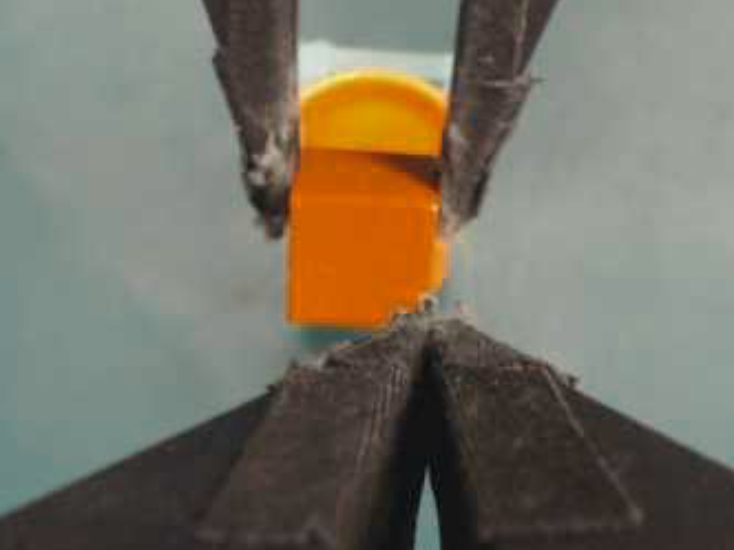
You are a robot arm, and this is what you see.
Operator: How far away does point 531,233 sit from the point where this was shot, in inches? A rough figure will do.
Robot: 16 in
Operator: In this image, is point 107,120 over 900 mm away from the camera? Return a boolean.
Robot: false
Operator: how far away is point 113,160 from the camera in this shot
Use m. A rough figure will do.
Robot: 0.42 m
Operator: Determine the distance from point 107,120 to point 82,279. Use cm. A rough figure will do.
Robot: 6 cm
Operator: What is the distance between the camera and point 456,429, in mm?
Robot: 85 mm
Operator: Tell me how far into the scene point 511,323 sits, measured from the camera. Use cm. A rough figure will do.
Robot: 39 cm
